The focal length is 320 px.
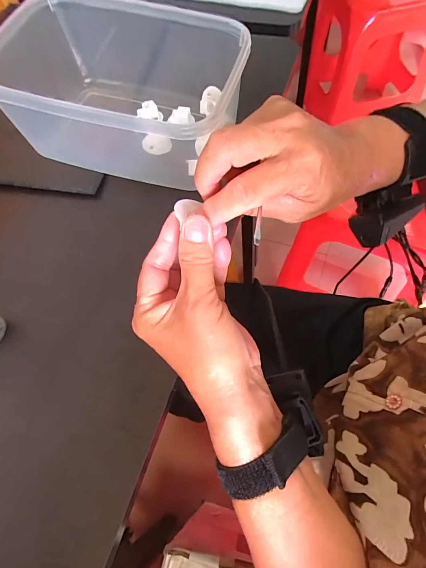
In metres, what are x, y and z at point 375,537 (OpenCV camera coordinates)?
(0.108, 0.167, 0.193)

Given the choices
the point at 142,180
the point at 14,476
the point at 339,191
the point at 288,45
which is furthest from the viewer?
the point at 288,45

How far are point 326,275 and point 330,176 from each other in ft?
2.36

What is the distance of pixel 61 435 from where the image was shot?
265mm

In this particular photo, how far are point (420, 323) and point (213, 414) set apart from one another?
0.980 ft

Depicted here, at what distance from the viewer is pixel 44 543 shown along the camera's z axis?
23.2cm

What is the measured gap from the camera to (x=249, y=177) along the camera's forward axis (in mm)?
192

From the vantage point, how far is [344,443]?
10.59 inches

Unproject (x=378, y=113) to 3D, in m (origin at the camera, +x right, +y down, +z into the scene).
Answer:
(0.128, -0.129, 0.249)

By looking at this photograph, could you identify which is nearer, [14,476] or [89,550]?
[89,550]

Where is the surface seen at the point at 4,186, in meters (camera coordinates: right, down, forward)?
(-0.237, -0.110, 0.396)

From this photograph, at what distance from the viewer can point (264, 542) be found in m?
0.18

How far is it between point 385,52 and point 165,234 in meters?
1.41

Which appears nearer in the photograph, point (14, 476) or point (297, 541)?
point (297, 541)

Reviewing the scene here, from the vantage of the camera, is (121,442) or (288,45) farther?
(288,45)

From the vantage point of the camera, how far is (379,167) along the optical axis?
0.24 meters

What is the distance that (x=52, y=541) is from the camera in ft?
0.76

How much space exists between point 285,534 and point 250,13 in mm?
640

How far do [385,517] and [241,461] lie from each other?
4.60 inches

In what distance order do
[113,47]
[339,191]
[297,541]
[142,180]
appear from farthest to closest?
[113,47] → [142,180] → [339,191] → [297,541]

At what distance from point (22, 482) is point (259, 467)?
0.20 meters

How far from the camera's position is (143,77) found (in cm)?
43.1

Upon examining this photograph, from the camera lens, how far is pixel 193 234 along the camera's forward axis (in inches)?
7.92
